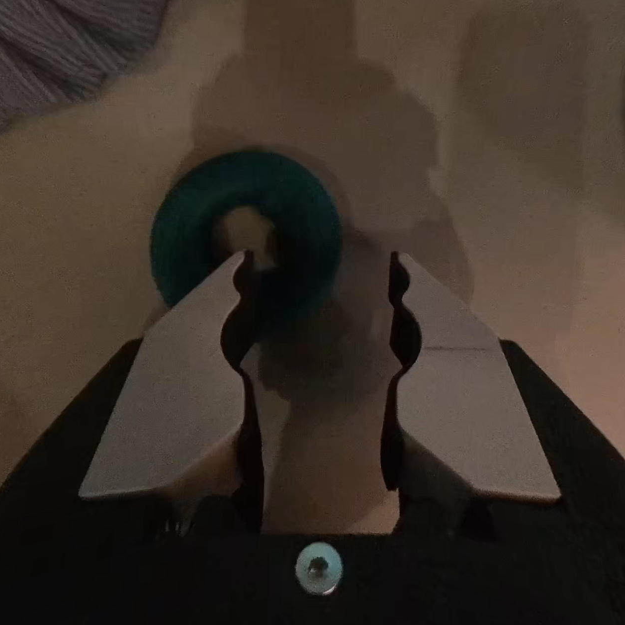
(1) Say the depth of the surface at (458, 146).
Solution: About 0.159 m
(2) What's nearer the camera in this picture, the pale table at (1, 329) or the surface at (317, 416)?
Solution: The surface at (317, 416)
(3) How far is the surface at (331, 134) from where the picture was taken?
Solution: About 0.168 m
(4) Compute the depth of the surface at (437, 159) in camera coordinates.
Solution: About 0.160 m
